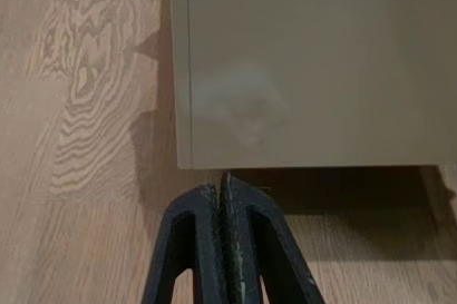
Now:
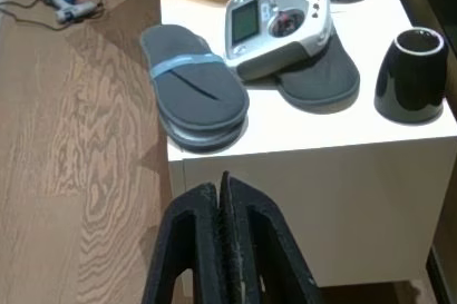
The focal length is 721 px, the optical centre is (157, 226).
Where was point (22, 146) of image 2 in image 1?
[5, 27]
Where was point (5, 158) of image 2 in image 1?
out of view
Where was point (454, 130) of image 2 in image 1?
out of view
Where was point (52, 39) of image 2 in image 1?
out of view
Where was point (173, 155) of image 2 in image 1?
out of view
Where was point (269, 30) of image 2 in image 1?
out of view
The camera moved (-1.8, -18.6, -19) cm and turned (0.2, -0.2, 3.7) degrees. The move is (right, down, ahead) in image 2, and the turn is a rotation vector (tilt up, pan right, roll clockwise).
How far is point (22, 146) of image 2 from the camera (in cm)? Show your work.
Match in image 1: (5, 27)
Lens distortion: small
Corrected for the turn = (5, 27) rotated by (-0.2, 0.2, -3.7) degrees = (-5, 40)
Parallax in y = 40 - 146 = -106 px
Pixels from centre = 40 - 226 = -186 px
Depth = (focal length · move down - pixels from centre · move ahead) / parallax = (721 · (-18.6) - (-186) · (-19)) / (-106) = (-13410.6 - 3534) / (-106) = -16944.6 / (-106) = 159.9 cm
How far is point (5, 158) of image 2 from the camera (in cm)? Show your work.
Match in image 1: out of view, so can't triangulate
Depth ≈ 156.8 cm
